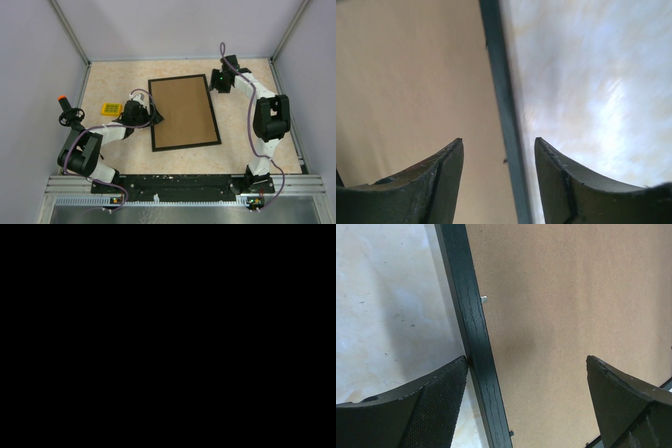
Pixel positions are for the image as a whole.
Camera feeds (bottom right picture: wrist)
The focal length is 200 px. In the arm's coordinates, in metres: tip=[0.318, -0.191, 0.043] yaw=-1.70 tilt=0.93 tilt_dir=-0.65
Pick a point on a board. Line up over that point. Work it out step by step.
Board: at (578, 292)
Spot straight below the gripper: (511, 355)
Offset right in the picture ≈ 0.076 m
Offset up in the picture ≈ 0.056 m
Picture right, in the arm's axes = (cos(yaw), sin(yaw)) = (cos(-1.70), sin(-1.70)) = (-0.129, -0.992)
Picture up, in the arm's axes = (-sin(yaw), cos(yaw)) = (0.992, -0.129)
Move = offset right · picture right + offset up · picture up = 0.076 · (-0.129, -0.992) + 0.056 · (0.992, -0.129) = (0.046, -0.083) m
Goal = tip + move = (0.318, -0.191) + (0.046, -0.083) = (0.364, -0.274) m
Distance to move = √(0.046² + (-0.083)²) = 0.095 m
Lined up to begin with (within 0.02 m)? 0.095 ≥ 0.02, so no
